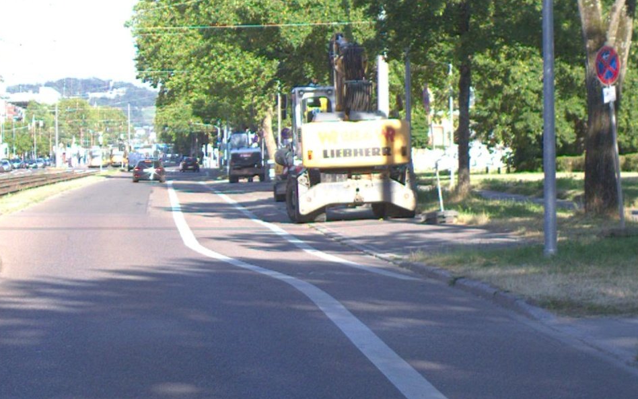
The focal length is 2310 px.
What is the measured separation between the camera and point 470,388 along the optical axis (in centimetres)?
1527

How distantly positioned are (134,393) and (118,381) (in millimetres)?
620

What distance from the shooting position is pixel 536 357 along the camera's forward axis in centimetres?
1753

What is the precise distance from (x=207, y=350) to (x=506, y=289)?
7.76 m

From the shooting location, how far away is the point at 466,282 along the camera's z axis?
1092 inches

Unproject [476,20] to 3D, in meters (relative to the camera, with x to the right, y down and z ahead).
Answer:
(3.99, -4.51, 58.66)

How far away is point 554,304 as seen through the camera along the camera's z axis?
22071 millimetres

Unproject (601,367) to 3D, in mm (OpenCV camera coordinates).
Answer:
(2053, 1206, 16905)

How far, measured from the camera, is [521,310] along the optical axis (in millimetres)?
22550

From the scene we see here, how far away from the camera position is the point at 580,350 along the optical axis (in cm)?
1823

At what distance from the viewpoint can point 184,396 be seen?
1431cm

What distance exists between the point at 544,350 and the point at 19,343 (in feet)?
13.5

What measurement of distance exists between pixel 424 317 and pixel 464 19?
124 feet

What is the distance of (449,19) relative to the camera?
58570mm

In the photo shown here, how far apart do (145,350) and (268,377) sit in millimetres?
2242

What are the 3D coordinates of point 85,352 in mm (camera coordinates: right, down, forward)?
(-1754, 1143, 17252)

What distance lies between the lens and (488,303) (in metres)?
23.7

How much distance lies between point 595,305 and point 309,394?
7.72 metres
